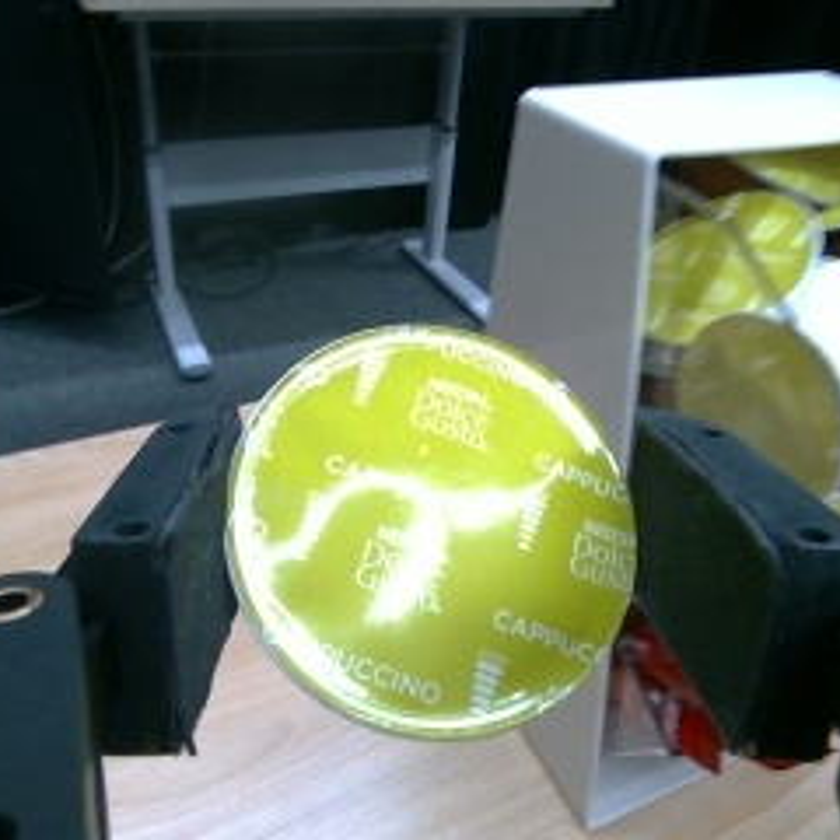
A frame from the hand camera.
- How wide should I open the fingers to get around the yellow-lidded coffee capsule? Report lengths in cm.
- 4.6 centimeters.
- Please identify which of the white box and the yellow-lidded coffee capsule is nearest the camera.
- The yellow-lidded coffee capsule.
